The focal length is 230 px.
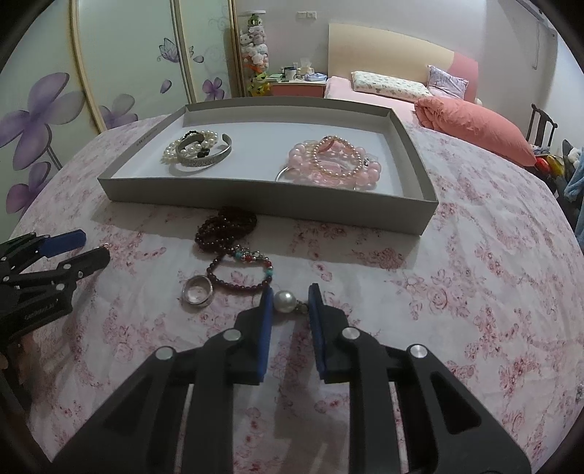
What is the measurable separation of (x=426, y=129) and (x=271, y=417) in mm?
415

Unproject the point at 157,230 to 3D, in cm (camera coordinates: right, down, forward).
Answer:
(-11.5, -0.6, 16.8)

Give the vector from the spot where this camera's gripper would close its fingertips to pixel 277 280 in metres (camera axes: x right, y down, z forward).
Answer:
(-0.009, -0.010, 0.009)

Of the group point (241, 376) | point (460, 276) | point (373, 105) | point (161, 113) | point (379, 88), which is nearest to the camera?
point (241, 376)

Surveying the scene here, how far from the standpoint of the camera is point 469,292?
121mm

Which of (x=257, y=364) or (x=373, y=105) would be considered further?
(x=373, y=105)

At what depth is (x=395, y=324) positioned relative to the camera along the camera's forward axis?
115mm

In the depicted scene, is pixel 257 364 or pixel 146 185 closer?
pixel 257 364

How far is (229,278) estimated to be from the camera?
0.457 feet

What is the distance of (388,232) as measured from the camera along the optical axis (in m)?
0.16

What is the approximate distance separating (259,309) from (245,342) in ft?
0.07

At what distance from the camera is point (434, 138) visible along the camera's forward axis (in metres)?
0.27

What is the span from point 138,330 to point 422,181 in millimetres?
239

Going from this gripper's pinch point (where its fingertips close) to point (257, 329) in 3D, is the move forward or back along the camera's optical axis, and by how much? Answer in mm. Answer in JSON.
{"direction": "back", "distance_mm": 45}

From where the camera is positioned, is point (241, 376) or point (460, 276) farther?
point (460, 276)

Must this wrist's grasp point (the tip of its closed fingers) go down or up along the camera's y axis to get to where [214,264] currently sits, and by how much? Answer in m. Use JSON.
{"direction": "up", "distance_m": 0.018}

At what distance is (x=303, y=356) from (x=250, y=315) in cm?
4.1

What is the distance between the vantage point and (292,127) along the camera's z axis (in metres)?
0.27

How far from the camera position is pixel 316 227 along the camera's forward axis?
164 millimetres

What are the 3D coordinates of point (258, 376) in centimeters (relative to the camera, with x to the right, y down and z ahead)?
(-1.1, 4.6, 6.5)

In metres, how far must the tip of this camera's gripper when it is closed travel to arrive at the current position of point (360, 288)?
0.04

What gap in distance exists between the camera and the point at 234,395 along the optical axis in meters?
0.09

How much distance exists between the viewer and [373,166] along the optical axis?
0.626 ft

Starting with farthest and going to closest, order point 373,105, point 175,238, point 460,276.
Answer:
point 373,105
point 175,238
point 460,276

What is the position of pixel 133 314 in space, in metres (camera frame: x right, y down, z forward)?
(-0.109, 0.053, 0.120)

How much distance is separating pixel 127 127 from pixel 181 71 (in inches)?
45.18

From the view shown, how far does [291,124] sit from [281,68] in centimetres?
206.0
